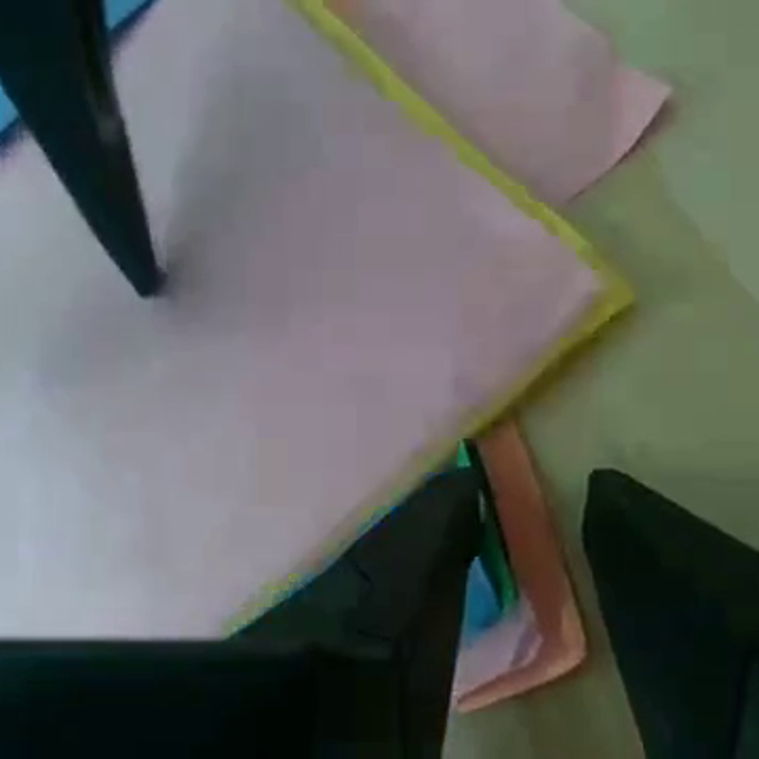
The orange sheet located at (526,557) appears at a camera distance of 108 millimetres.
